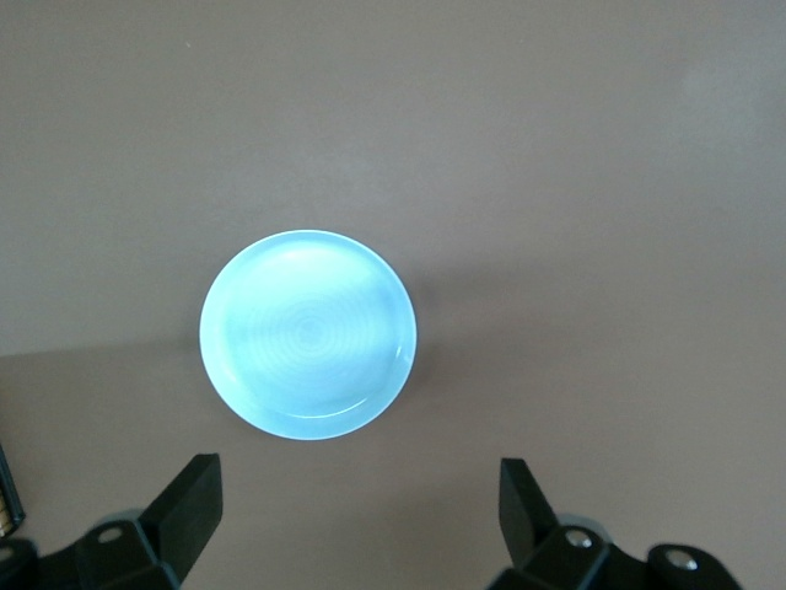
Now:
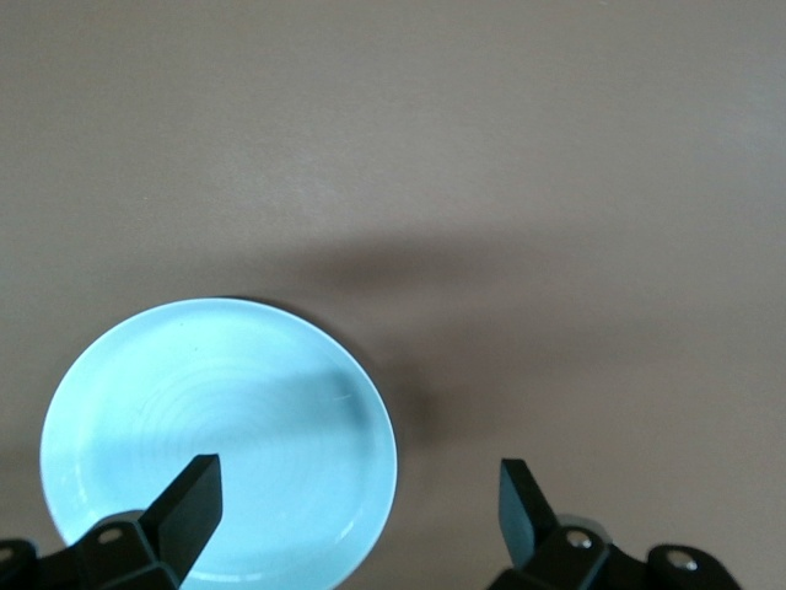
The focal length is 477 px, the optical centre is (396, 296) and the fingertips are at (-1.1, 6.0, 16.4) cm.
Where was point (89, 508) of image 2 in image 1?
[224, 369]
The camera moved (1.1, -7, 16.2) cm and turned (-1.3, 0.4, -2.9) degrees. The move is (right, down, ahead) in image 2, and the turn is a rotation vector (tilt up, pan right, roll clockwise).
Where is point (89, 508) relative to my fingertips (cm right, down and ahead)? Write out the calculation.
In image 1: (224, 369)
Lens distortion: small
Corrected for the turn = (224, 369) rotated by (1.3, -0.4, 2.9) degrees = (218, 349)
Shift in y = 349 − 508 = -159 px
Pixels from centre = 349 − 296 = 53 px
Depth = (focal length × move down − pixels from centre × move ahead) / shift = (477 × (-7) − 53 × 16.2) / (-159) = (-3339 − 858.6) / (-159) = -4197.6 / (-159) = 26.4 cm
Right of the camera ≈ -17.2 cm
Down from the camera ≈ 11.9 cm
Offset = (right, down, depth) − fingertips = (-17.2, 11.9, 26.4) − (-1.1, 6.0, 16.4) = (-16.1, 5.9, 10.0) cm
Between the fingers? no
